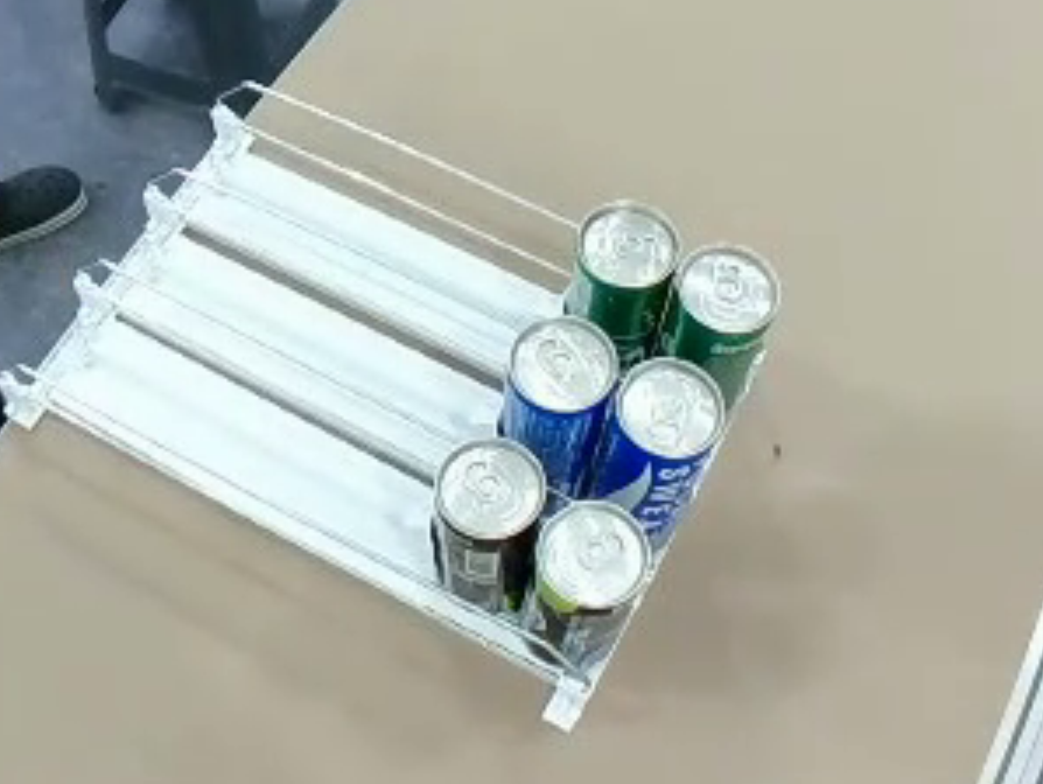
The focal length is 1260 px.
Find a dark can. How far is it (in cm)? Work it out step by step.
Position in the image: (491, 477)
Opposite edges: (434, 512), (534, 533)
Span in pixels = √((534 − 434)² + (533 − 512)²) = 102 px
Physical span ≈ 4.6 cm
Depth = focal length × physical span / span in pixels = 1260 × 4.6 / 102 = 56.8 cm
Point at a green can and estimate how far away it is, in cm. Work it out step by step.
Position in the image: (726, 302)
Opposite edges: (673, 303), (765, 338)
Span in pixels = √((765 − 673)² + (338 − 303)²) = 98 px
Physical span ≈ 4.8 cm
Depth = focal length × physical span / span in pixels = 1260 × 4.8 / 98 = 61.7 cm
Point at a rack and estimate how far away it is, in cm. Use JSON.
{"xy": [299, 337], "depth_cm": 74.9}
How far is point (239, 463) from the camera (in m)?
0.72
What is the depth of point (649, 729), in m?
0.66
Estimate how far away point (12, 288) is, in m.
1.83
